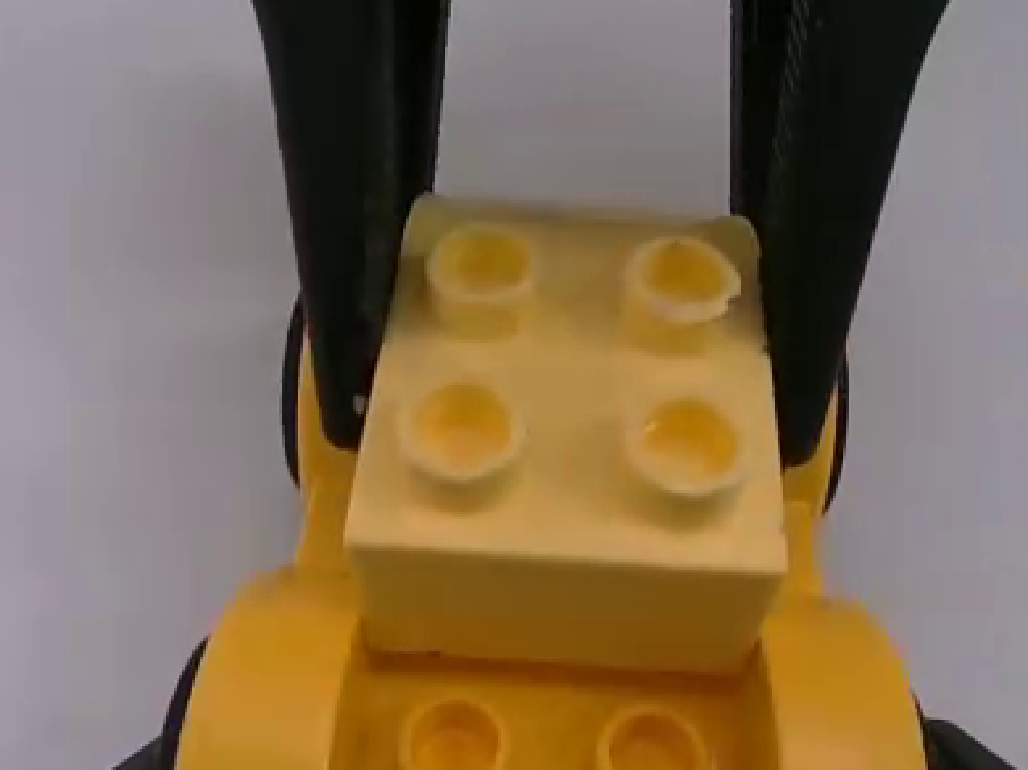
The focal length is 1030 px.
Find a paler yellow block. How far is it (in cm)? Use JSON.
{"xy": [573, 462], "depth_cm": 8.0}
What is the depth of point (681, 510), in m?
0.077
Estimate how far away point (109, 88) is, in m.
0.187
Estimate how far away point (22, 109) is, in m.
0.182
